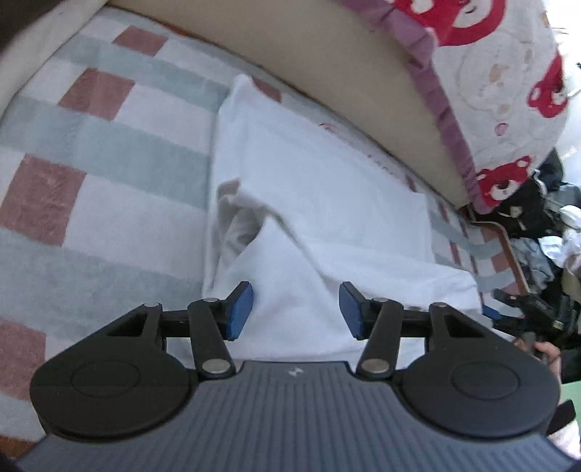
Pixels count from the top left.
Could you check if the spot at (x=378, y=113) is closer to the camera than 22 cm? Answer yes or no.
no

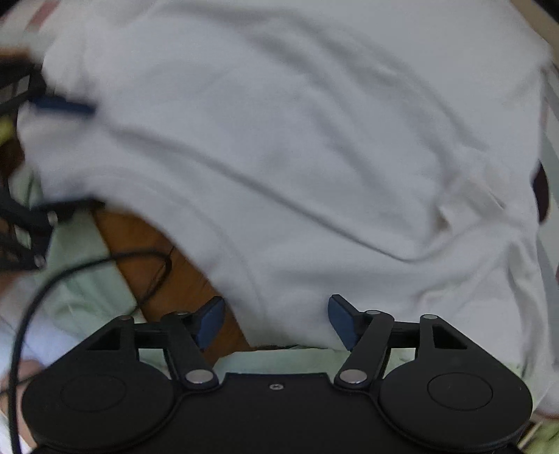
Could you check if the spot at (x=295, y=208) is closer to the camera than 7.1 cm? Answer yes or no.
no

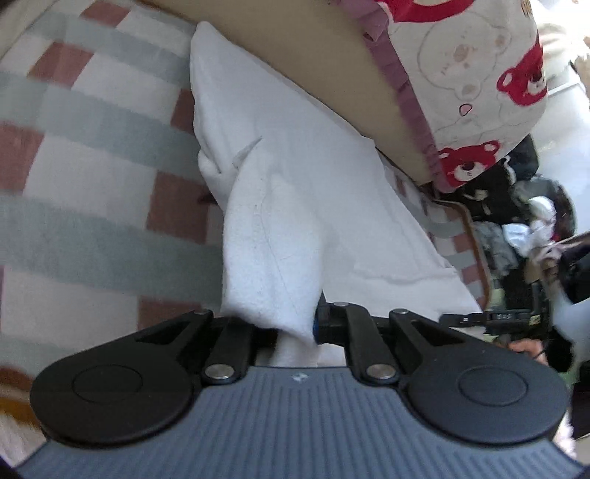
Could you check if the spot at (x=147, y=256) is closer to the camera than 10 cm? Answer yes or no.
no

